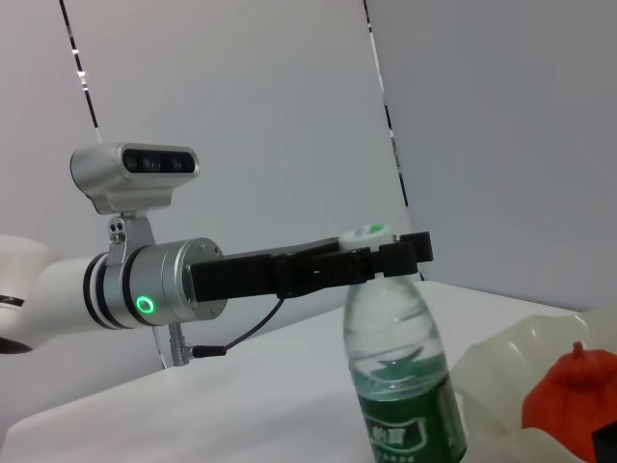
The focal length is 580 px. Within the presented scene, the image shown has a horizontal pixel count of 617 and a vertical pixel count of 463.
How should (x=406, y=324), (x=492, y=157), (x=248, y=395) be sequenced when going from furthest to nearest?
(x=492, y=157) → (x=248, y=395) → (x=406, y=324)

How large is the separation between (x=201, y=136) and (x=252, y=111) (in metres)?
0.080

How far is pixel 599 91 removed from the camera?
54.4 cm

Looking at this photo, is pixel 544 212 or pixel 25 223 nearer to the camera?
pixel 544 212

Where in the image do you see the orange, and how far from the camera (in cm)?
(574, 392), 35.7 cm

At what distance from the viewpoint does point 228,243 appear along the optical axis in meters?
0.818

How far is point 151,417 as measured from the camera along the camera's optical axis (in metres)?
0.617

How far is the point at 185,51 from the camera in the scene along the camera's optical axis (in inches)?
30.88

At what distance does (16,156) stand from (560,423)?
0.669 m

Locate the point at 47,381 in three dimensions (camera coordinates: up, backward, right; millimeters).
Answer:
(-189, -751, -340)

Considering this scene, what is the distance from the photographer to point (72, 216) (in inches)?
29.65

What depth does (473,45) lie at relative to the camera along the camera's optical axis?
0.675 meters

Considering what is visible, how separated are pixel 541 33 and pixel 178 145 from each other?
0.462 metres

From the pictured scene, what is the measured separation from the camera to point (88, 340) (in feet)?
2.519

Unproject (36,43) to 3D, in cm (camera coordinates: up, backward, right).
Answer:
(23.3, -72.8, -34.4)

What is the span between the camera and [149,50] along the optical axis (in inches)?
30.33

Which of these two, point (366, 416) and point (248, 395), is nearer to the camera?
point (366, 416)

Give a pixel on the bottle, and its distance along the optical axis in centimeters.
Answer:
[405,375], 34.4 centimeters

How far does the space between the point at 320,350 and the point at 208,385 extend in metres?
0.135
